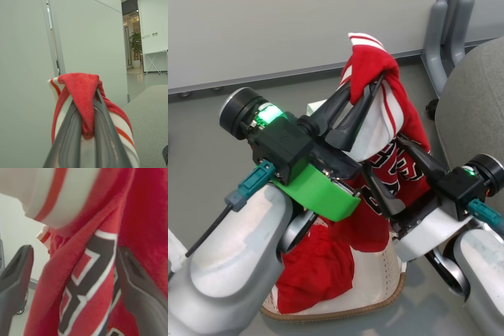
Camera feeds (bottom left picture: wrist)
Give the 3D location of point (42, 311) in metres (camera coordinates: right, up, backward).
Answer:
(-0.022, -0.032, -0.111)

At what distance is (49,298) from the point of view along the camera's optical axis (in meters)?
0.11

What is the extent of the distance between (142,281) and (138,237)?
38 mm

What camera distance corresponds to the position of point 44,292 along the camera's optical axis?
107mm

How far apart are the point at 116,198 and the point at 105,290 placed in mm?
41

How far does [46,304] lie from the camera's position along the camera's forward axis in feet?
0.36

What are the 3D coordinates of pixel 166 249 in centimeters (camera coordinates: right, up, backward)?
(4.4, 0.2, -11.2)

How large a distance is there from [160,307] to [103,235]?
0.04 meters

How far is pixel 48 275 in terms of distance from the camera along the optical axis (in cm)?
10.2

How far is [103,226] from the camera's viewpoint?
0.09 m

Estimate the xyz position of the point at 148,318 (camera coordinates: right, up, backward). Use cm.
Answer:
(2.2, -2.3, -7.6)

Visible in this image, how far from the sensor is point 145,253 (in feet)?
0.39

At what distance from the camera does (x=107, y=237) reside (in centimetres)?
9.0

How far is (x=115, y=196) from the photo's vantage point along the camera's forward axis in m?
0.09

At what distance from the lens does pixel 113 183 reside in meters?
0.08
